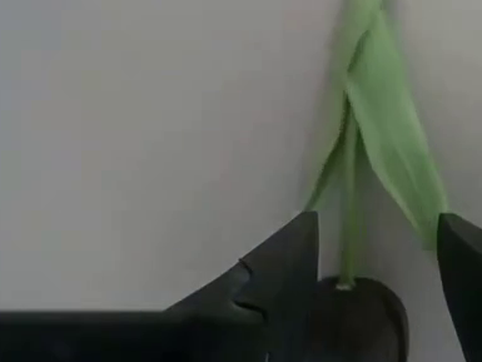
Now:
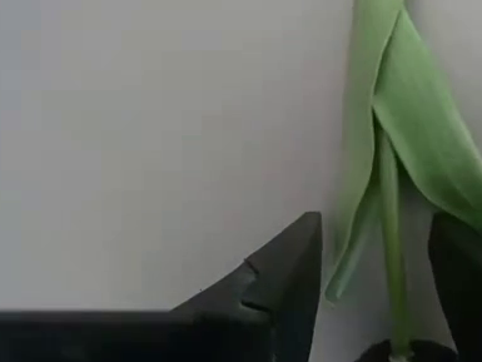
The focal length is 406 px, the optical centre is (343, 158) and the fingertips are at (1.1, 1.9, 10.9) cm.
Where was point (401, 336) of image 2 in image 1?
[347, 269]
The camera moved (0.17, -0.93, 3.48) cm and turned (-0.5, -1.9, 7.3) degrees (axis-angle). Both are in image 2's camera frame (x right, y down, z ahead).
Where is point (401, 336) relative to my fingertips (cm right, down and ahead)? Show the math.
In image 1: (347, 269)
Lens distortion: small
Without the rotation = (347, 269) rotated by (0.5, 1.9, -7.3) degrees = (374, 263)
Parallax in y = 263 - 336 = -73 px
Pixels from centre = 263 - 158 = 105 px
Depth = (focal length * move down - pixels from centre * move ahead) / parallax = (406 * (-0.93) - 105 * 3.48) / (-73) = (-377.58 - 365.4) / (-73) = -742.98 / (-73) = 10.2 cm
Right of the camera = (x - centre x) * depth / focal length = (401 - 343) * 10.2 / 406 = 1.5 cm
Down from the camera = (y - centre y) * depth / focal length = (336 - 158) * 10.2 / 406 = 4.5 cm
From the fingertips = (right, down, depth) - fingertips = (1.5, 4.5, 10.2) - (1.1, 1.9, 10.9) = (0.4, 2.6, -0.7) cm
Would the fingertips close on that exact spot? no
